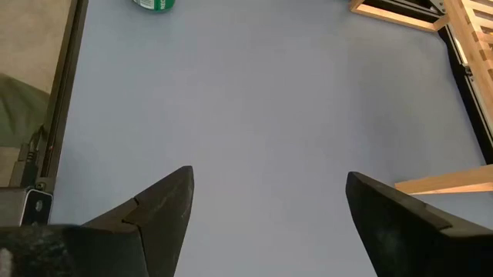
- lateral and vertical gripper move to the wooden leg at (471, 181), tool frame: Right by 26 centimetres / down by 10 centimetres
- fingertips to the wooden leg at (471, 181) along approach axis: 17 centimetres
